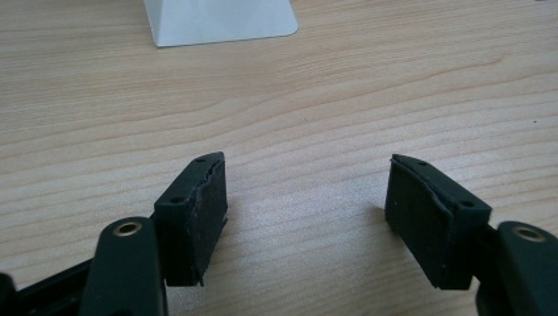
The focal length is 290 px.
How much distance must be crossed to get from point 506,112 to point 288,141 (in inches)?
4.20

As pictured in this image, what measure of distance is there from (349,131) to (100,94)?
12.3 centimetres

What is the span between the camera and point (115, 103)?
138 millimetres

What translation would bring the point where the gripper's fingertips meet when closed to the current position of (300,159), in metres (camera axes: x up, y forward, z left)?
(0.007, 0.007, 0.001)

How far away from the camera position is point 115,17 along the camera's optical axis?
0.595ft

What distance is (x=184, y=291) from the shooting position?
91 mm

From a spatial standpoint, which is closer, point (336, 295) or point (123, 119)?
point (336, 295)

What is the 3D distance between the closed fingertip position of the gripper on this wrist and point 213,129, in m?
0.047

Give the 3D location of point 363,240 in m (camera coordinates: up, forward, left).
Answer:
(-0.029, 0.101, -0.030)

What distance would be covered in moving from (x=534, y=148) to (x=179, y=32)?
0.191 metres

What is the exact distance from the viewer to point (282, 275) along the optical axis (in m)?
0.094

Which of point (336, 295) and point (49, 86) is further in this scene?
point (49, 86)

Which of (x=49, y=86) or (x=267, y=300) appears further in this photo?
(x=49, y=86)

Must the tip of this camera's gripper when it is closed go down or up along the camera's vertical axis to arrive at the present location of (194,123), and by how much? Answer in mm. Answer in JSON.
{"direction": "up", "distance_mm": 24}

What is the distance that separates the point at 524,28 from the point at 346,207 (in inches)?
6.93

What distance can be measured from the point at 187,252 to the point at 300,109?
89 mm

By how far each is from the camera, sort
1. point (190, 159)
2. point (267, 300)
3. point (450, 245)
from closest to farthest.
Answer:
point (450, 245) → point (267, 300) → point (190, 159)

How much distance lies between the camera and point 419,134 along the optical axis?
0.128m

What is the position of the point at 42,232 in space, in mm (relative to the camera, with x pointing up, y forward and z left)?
(-27, 102, 85)

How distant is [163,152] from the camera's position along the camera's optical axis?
0.122 metres

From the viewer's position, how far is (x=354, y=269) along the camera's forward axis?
96 millimetres

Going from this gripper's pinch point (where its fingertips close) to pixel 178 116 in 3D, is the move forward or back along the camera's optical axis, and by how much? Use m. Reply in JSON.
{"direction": "forward", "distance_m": 0.020}

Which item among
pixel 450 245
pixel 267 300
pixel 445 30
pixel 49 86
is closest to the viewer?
pixel 450 245

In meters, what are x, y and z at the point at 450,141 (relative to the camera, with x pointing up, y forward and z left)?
(0.008, 0.127, -0.076)

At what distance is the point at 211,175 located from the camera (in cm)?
8.0

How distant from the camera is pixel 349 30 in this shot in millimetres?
174

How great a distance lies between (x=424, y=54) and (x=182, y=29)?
0.467ft
